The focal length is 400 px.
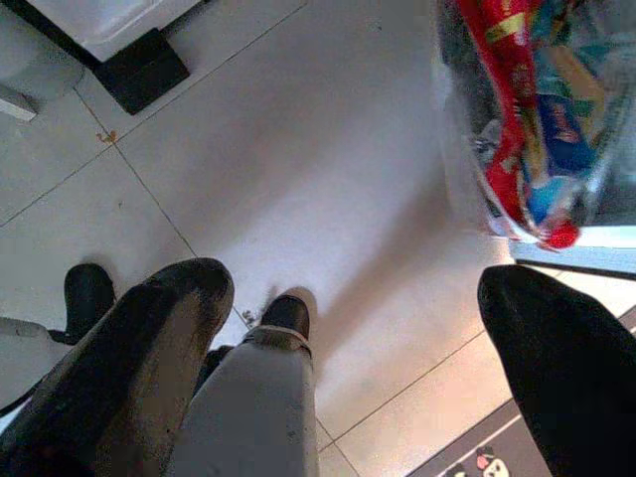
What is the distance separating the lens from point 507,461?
63.0 centimetres

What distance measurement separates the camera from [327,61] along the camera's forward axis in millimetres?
614

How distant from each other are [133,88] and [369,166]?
371mm

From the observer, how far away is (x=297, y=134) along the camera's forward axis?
0.61 meters

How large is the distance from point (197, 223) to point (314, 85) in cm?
27.7

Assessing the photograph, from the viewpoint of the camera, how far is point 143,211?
24.31 inches

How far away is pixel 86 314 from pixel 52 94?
33.3 centimetres

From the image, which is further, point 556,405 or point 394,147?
point 394,147

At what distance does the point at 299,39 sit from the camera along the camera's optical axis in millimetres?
612

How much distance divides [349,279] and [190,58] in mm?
415

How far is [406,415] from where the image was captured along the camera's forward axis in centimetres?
62.8

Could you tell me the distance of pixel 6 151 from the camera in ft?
1.99

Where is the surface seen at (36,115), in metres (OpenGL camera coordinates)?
(-0.427, 0.180, -0.602)

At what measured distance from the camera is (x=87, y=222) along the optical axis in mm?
615

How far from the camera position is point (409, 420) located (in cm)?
62.9

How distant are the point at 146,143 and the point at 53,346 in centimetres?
34.9

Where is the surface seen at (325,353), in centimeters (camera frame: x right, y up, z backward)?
(0.9, -18.4, -62.5)

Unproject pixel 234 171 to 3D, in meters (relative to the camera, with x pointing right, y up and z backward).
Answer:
(-0.131, 0.097, -0.617)

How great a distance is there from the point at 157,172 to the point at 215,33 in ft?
0.75

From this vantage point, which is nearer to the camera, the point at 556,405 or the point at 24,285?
the point at 556,405
